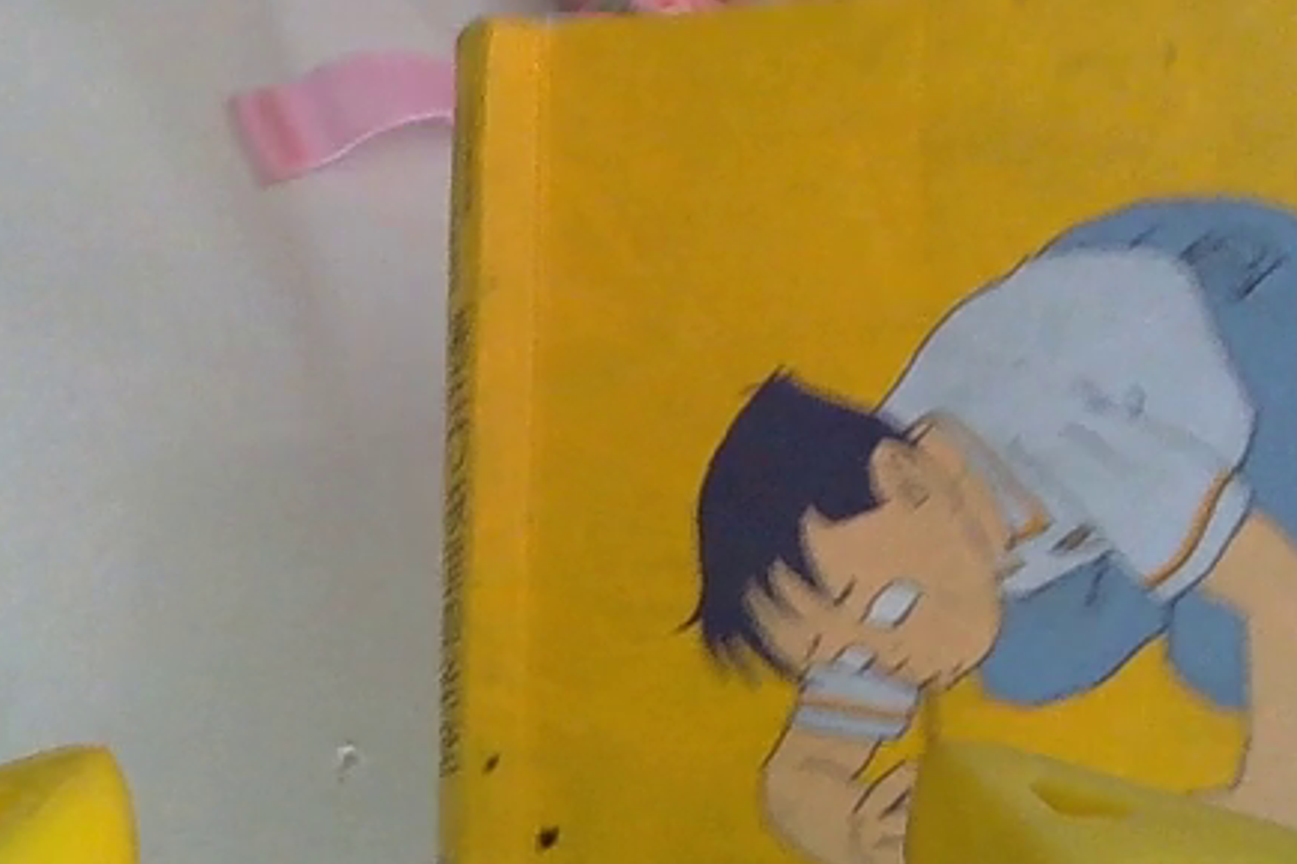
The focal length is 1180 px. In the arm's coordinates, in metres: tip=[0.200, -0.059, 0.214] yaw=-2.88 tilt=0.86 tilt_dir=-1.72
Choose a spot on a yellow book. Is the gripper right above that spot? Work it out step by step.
Yellow book: at (889, 252)
Going straight down, the gripper lands at: (150, 753)
Offset right in the picture: about 0.055 m
Offset up in the picture: about 0.061 m
Picture right, in the arm's axes = (cos(yaw), sin(yaw)) = (cos(-2.88), sin(-2.88)) = (-0.966, -0.259)
Picture up, in the arm's axes = (-sin(yaw), cos(yaw)) = (0.259, -0.966)
Move = offset right * picture right + offset up * picture up = 0.055 * (-0.966, -0.259) + 0.061 * (0.259, -0.966) = (-0.037, -0.073) m
Target = tip + move = (0.200, -0.059) + (-0.037, -0.073) = (0.163, -0.132) m
Distance to move = sqrt((-0.037)^2 + (-0.073)^2) = 0.082 m
Lined up (within 0.02 m)? 0.082 >= 0.02, so no
